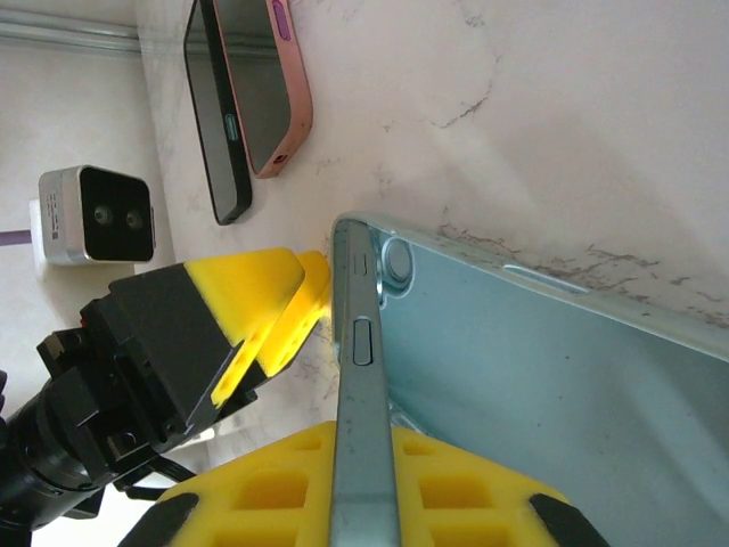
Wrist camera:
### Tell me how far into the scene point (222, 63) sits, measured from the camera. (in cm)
29.2 centimeters

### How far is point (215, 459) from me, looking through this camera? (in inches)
22.2 inches

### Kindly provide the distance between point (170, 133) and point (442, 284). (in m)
0.490 meters

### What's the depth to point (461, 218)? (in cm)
13.5 centimeters

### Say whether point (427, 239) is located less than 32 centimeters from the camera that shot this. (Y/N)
Y

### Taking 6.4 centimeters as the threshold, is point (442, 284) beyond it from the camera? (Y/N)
Y

